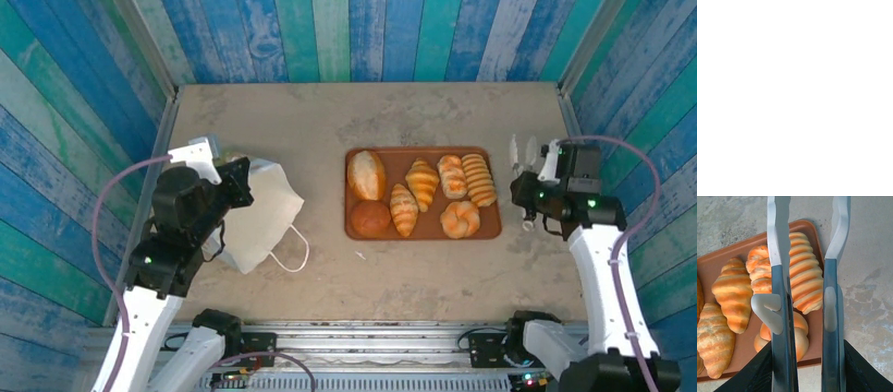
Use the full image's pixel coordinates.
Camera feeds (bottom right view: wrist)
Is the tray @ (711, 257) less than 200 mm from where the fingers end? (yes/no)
No
